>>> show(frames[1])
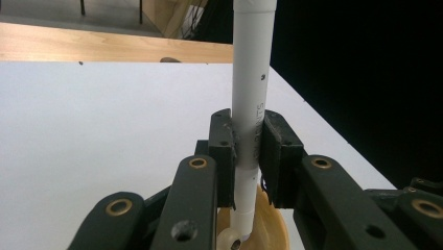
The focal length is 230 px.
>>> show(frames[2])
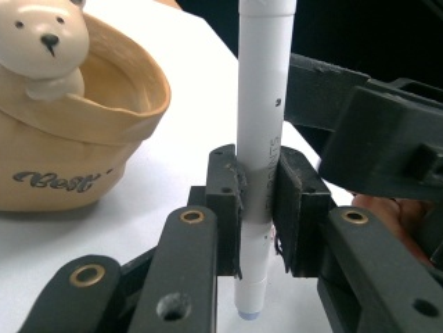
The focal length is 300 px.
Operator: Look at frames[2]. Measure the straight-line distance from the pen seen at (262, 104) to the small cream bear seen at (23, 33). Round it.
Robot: Somewhere around 3in.
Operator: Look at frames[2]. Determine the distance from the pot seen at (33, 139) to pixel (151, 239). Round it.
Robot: Estimated: 4in.
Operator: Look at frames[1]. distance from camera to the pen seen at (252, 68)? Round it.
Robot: Approximately 3in.
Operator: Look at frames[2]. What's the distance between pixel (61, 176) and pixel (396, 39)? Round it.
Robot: Looks like 43in.
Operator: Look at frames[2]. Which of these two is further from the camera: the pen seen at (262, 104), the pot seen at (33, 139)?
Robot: The pot is more distant.
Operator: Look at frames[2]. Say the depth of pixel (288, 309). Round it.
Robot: Roughly 9in.
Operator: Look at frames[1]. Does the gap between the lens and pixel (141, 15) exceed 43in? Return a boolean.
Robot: true
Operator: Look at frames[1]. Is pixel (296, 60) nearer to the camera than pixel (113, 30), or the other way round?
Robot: Looks like pixel (296, 60).
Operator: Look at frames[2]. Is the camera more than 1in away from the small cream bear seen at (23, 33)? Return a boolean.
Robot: true
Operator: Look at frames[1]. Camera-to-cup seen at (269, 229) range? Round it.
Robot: 5in.
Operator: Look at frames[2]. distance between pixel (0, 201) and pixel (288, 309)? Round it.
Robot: 8in
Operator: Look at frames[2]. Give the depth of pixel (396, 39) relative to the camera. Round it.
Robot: It's roughly 37in from the lens.
